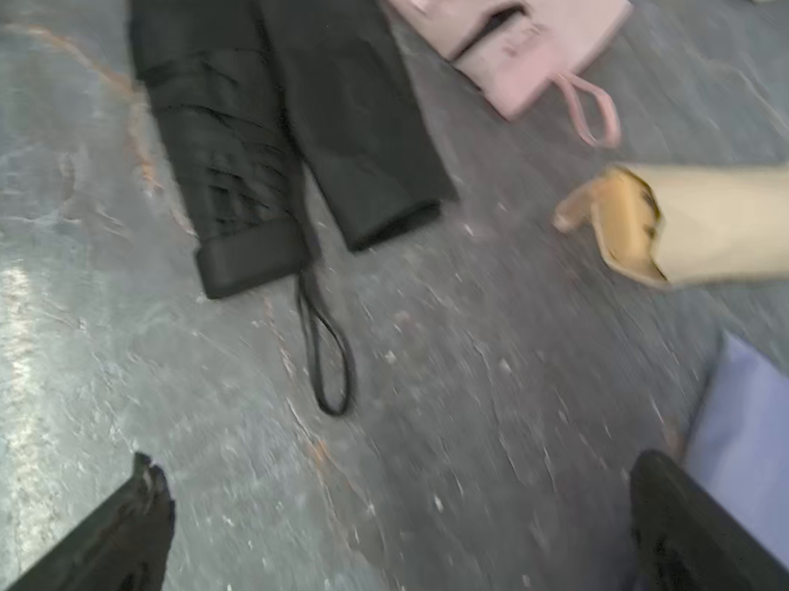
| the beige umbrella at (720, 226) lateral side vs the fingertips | right |
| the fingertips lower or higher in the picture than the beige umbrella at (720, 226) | lower |
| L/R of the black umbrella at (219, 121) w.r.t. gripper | left |
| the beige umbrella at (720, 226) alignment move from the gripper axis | 19.9 cm to the right, 4.6 cm down |
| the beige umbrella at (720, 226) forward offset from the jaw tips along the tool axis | 20.8 cm |
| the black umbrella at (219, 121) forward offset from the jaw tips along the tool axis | 17.5 cm |
